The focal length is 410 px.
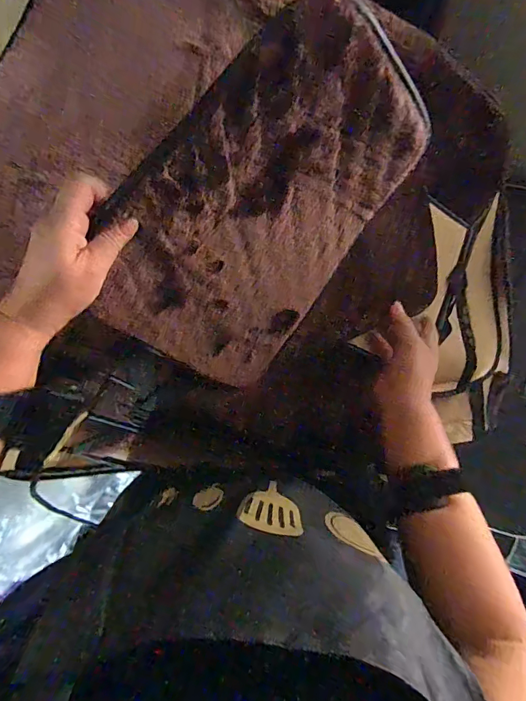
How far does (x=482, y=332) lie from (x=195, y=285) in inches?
17.08

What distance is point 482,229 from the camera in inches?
21.87

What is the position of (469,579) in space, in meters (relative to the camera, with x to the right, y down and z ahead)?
(0.162, 0.177, 0.330)

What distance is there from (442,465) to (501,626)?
115 mm

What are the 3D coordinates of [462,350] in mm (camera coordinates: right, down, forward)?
(283, -3, 567)

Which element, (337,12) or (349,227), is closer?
(337,12)

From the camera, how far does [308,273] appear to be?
398 mm

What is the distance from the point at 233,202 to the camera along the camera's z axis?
336 mm

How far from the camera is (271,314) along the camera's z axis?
0.412 meters

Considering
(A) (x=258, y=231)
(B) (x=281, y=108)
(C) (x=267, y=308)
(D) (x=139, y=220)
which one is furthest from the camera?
(C) (x=267, y=308)

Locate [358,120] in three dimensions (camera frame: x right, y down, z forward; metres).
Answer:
(0.078, -0.189, 0.312)

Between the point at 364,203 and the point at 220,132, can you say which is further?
the point at 364,203

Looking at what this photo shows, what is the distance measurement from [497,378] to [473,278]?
15.0cm

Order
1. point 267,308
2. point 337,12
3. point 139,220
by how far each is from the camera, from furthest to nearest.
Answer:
point 267,308, point 139,220, point 337,12

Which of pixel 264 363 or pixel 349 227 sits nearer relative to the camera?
pixel 349 227

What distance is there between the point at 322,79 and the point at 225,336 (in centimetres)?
24.1

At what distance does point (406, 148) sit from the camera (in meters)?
0.346

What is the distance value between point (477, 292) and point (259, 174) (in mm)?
416

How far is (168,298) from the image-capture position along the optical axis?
0.379 meters

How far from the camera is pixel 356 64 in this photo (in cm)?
27.4

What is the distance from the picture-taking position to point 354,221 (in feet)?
1.262

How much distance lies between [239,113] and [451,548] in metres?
0.382

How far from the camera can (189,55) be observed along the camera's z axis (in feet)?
1.262
